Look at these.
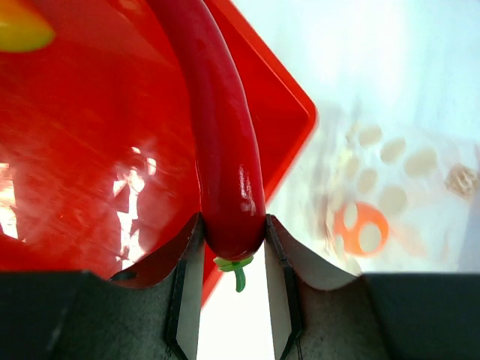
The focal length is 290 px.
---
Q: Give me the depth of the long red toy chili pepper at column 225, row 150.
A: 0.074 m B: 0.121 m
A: B: 0.121 m
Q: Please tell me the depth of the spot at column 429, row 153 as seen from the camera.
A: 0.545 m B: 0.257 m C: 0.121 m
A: A: 0.545 m
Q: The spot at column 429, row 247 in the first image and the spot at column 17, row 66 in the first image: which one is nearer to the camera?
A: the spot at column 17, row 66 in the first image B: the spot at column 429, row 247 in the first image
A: A: the spot at column 17, row 66 in the first image
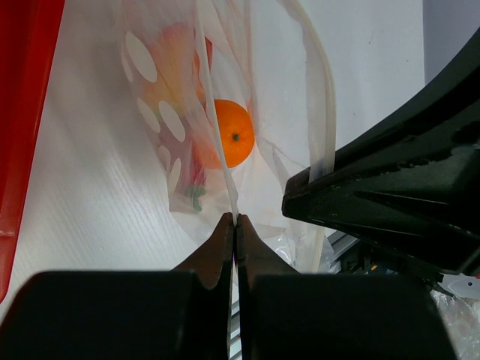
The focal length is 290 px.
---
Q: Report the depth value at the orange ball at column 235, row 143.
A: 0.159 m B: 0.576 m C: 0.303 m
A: C: 0.303 m
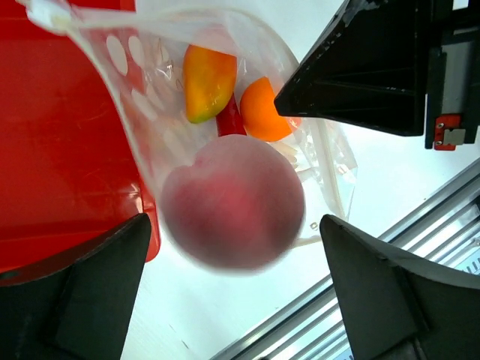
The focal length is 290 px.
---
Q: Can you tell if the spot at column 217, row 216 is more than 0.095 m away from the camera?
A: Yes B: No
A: A: Yes
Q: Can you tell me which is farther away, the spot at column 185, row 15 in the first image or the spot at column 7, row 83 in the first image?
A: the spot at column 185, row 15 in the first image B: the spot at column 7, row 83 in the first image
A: B: the spot at column 7, row 83 in the first image
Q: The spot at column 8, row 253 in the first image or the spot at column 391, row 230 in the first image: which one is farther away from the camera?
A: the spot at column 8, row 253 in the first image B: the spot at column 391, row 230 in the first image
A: B: the spot at column 391, row 230 in the first image
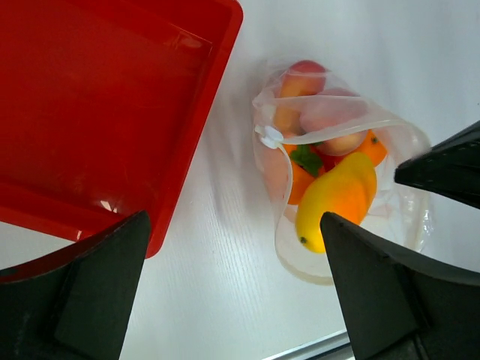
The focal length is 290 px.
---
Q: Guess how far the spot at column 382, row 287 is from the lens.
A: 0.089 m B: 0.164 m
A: A: 0.089 m
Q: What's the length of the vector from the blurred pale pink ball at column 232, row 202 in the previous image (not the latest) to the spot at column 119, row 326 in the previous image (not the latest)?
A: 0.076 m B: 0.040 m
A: A: 0.076 m
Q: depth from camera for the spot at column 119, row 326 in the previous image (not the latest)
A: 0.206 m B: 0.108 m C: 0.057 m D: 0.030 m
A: B: 0.108 m
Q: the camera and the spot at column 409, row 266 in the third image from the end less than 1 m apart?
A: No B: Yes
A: B: Yes
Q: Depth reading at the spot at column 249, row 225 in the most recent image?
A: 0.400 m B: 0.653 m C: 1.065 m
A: A: 0.400 m
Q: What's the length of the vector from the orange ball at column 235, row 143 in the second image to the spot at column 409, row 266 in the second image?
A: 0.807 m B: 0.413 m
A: B: 0.413 m
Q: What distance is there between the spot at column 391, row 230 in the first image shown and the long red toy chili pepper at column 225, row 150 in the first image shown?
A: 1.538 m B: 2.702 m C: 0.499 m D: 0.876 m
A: C: 0.499 m
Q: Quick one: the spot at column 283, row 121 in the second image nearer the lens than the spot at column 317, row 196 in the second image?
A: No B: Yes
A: A: No
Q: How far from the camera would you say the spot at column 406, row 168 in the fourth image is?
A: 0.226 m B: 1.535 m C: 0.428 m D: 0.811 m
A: A: 0.226 m
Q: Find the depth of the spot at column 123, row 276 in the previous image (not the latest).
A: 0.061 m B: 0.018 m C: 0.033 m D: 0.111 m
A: D: 0.111 m
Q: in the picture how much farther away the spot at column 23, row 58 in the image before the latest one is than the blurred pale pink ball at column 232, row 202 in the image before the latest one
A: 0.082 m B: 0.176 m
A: B: 0.176 m
